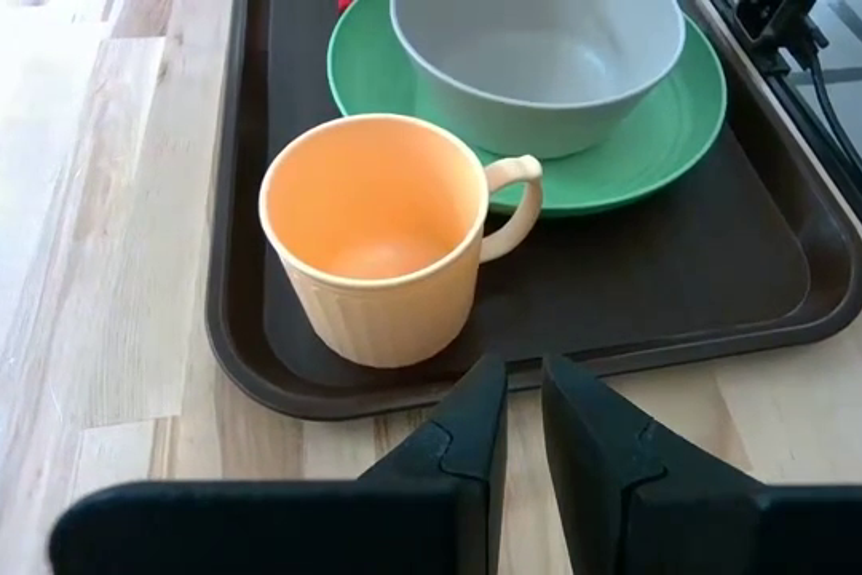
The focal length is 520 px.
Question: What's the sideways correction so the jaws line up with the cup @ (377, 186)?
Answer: About 5.9cm to the left, I think.

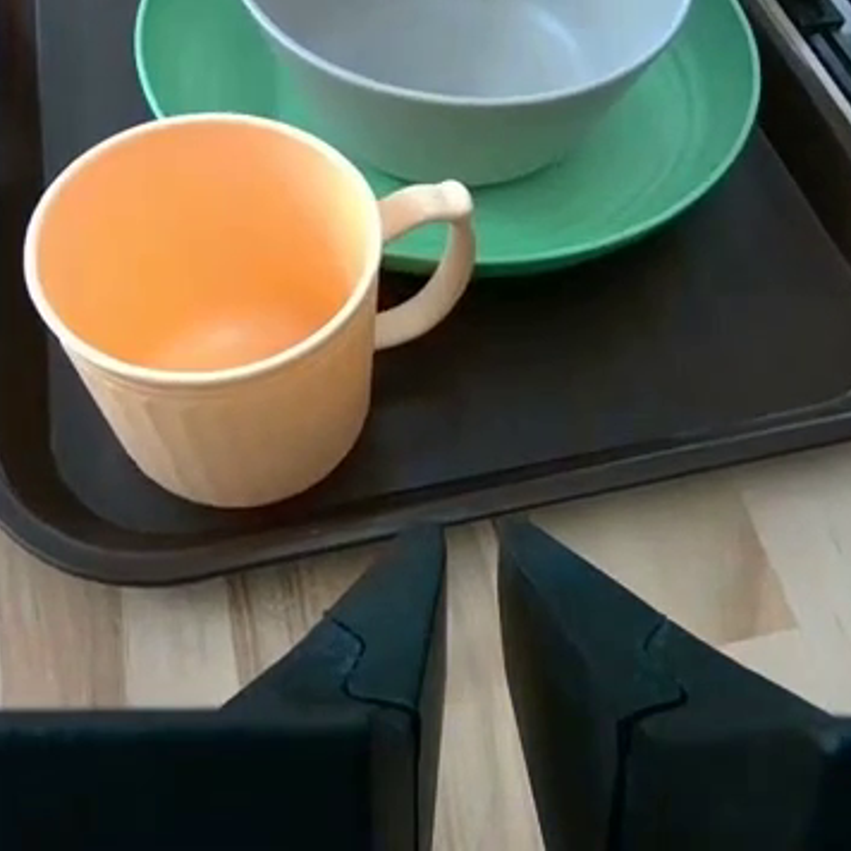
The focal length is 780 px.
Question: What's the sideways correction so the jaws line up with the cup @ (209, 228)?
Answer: About 7.0cm to the left, I think.

